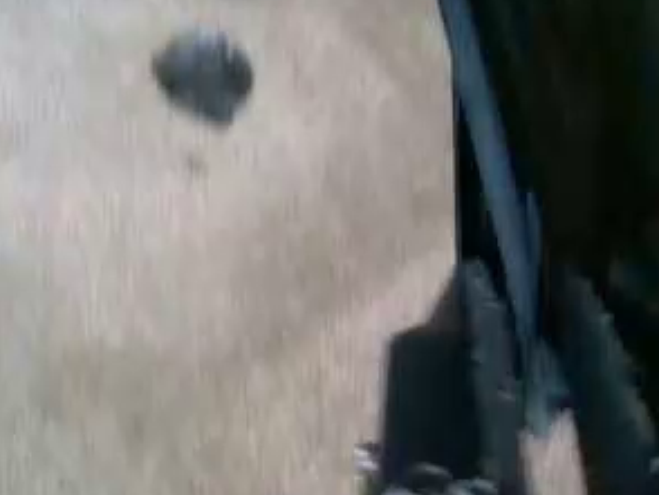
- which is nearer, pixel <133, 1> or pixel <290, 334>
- Pixel <290, 334>.
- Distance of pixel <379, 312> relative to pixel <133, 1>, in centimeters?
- 25.4 centimeters.
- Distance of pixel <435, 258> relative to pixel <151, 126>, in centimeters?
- 19.6 centimeters.
